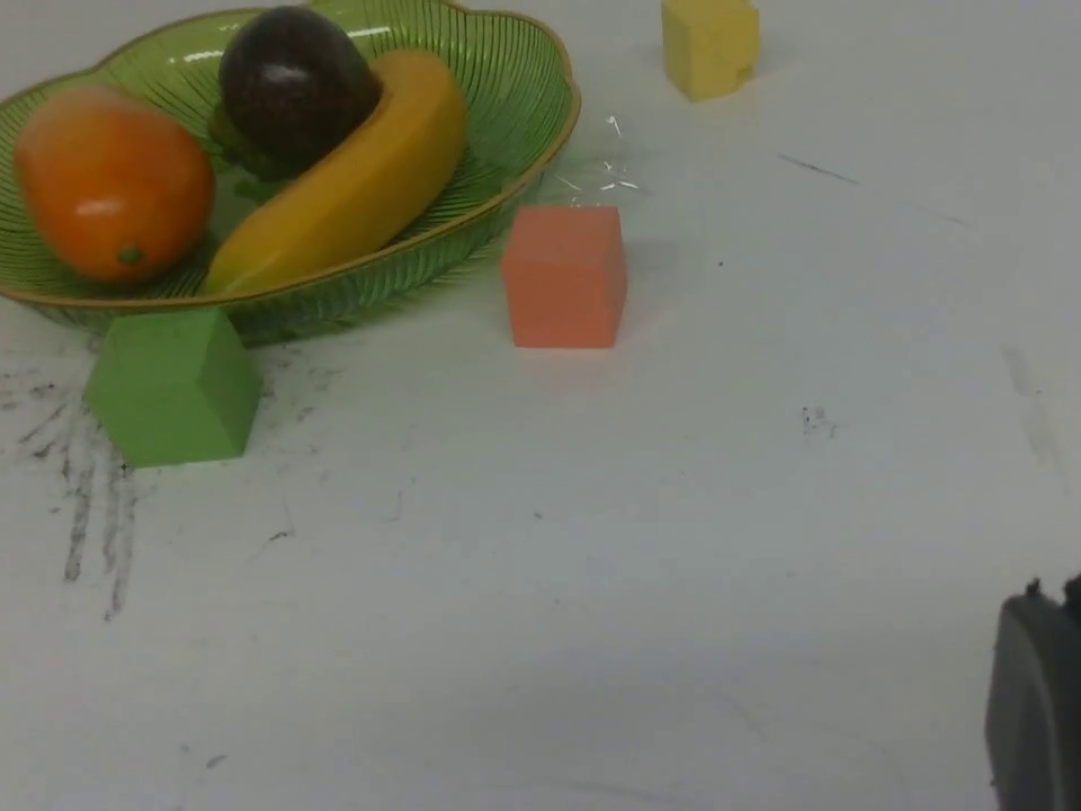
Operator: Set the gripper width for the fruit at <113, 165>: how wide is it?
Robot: About 0.075 m.
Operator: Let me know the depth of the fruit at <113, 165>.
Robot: About 0.358 m.
